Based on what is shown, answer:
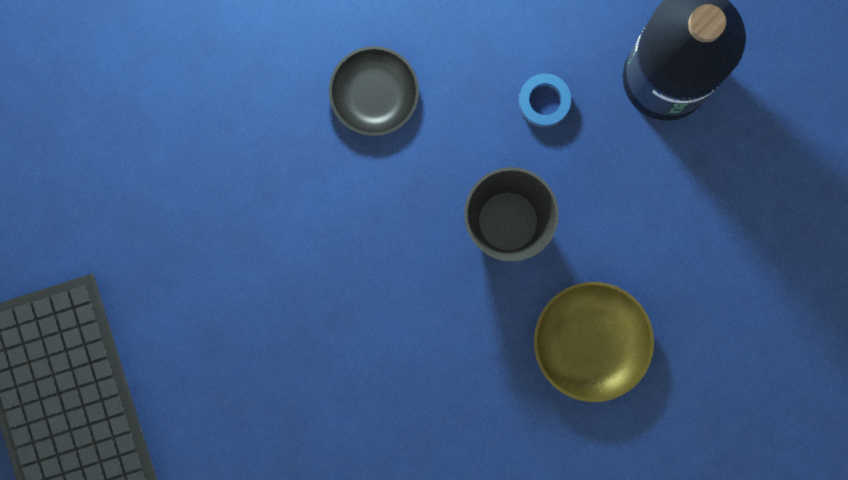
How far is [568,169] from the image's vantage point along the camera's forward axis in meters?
2.111

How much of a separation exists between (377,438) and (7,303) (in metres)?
0.387

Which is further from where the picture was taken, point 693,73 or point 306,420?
point 306,420

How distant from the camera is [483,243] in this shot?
2.054 meters

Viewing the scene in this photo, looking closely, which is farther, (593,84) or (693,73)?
(593,84)

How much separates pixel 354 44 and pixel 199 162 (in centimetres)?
19.4

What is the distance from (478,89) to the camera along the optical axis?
2.118m

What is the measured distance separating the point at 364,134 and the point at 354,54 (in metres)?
0.080

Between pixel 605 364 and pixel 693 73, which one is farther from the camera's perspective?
pixel 605 364

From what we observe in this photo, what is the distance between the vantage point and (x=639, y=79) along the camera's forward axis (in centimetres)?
200.0

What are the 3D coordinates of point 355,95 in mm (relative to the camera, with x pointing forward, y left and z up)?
(2113, 68, 144)

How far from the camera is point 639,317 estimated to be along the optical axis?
208.4 cm

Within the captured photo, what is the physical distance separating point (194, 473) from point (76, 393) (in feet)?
0.458

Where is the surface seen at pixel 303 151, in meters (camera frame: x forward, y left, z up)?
(2.113, 0.120, 0.088)

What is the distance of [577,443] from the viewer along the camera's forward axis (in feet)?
6.861

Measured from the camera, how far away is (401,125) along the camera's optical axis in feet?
6.879

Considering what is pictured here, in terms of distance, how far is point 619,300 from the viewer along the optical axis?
2089 mm
